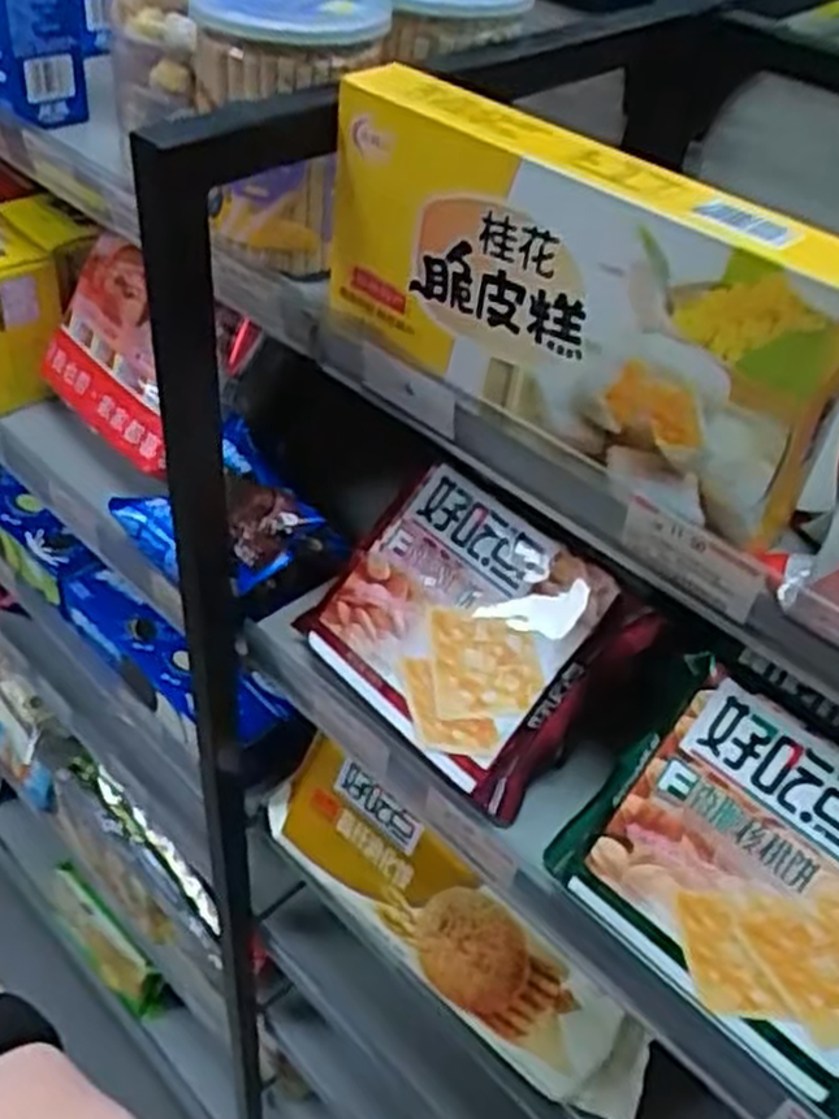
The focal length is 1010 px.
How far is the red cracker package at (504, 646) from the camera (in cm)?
49.6
